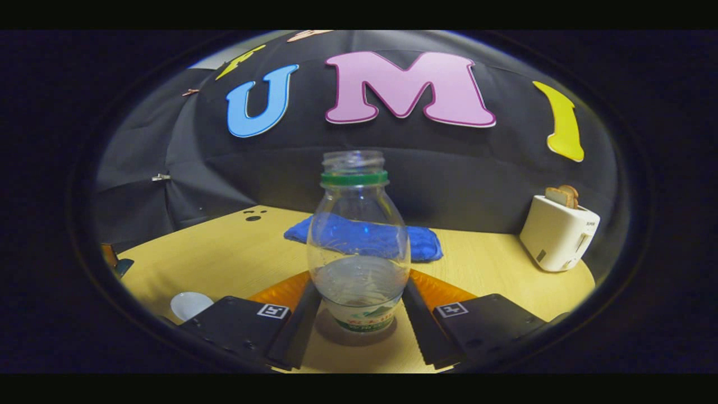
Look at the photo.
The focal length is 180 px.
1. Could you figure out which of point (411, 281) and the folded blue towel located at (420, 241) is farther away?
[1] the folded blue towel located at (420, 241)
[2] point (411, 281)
[1] the folded blue towel located at (420, 241)
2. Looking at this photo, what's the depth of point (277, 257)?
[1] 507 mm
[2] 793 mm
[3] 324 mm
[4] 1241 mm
[3] 324 mm
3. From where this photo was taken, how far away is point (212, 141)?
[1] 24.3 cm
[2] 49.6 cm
[2] 49.6 cm
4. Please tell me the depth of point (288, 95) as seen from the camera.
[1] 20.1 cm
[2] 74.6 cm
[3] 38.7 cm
[3] 38.7 cm
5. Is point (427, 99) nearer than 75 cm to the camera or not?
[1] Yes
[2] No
[1] Yes
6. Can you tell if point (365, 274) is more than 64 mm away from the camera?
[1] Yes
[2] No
[1] Yes
